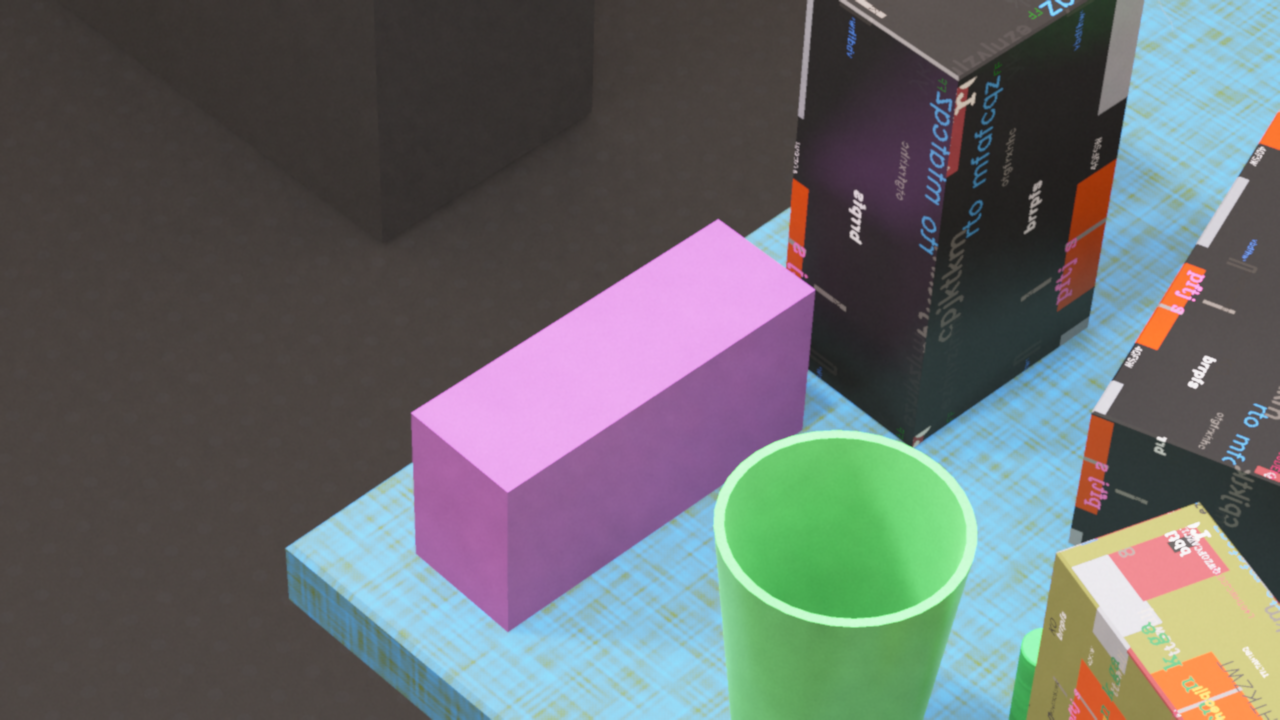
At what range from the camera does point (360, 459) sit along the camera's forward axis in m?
2.20

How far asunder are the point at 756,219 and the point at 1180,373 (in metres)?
1.30

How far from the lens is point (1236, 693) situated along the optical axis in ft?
2.77

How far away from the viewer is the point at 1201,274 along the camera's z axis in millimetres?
1117

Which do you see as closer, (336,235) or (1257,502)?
(1257,502)

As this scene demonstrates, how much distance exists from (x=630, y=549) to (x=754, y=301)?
0.306 feet

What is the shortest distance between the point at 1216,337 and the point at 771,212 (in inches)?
50.78

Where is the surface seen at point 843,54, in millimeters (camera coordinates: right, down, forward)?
(65, -98, 1065)

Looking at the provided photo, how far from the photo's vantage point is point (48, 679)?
205.8 cm

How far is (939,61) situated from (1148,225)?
0.22 m

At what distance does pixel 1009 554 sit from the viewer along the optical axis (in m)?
1.11

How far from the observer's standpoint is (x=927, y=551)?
3.283 ft

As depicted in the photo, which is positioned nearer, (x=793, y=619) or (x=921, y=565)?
(x=793, y=619)

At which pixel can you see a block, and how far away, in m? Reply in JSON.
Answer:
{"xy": [609, 422], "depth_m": 1.056}

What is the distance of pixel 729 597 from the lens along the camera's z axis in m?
0.97

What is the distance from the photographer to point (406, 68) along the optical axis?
2.25m

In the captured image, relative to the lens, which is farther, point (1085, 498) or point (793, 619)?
point (1085, 498)

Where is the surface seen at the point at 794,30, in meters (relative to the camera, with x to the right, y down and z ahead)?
(0.118, -0.251, 2.524)
